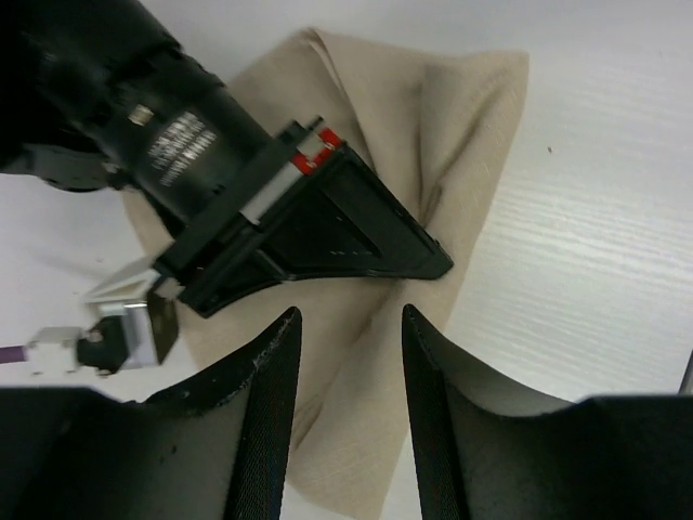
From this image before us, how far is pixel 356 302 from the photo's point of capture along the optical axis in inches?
9.53

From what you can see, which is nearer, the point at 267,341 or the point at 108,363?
the point at 267,341

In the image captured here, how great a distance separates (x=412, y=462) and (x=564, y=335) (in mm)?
106

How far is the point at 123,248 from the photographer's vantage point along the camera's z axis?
27.6 cm

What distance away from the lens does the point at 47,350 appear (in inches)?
7.61

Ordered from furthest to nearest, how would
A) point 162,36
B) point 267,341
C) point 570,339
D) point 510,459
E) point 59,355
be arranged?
point 570,339, point 59,355, point 162,36, point 267,341, point 510,459

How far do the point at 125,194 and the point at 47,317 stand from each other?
10.0cm

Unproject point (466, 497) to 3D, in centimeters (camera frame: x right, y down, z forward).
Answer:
(1.8, 3.7, 6.5)

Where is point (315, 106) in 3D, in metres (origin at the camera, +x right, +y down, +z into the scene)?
(-0.022, -0.093, 0.254)

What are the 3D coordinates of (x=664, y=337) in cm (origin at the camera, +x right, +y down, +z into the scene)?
(15.4, 3.7, 20.8)

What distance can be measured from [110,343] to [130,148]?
94mm

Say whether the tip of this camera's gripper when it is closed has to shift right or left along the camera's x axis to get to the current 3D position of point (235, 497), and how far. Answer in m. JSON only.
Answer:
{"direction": "left", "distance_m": 0.018}

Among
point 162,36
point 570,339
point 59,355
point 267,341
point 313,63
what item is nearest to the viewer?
point 267,341

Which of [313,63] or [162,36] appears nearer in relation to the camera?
[162,36]

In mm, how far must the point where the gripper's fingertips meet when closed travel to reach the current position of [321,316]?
99

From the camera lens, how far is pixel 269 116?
0.260m

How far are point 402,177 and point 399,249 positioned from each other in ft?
0.177

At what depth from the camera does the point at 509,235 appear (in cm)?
22.7

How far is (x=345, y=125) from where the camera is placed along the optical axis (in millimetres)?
249

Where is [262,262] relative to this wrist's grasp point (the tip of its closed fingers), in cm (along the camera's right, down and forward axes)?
(-3.8, -1.8, 4.0)

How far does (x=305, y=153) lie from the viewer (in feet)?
0.550

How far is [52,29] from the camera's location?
155mm

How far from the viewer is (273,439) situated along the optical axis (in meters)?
0.096

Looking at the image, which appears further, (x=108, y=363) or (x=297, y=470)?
(x=297, y=470)

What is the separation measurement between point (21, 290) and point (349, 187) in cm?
25.4

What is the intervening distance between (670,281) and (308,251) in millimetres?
180

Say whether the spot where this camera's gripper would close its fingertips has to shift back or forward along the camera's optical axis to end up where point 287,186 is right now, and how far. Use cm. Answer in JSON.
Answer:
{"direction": "forward", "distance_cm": 2.1}
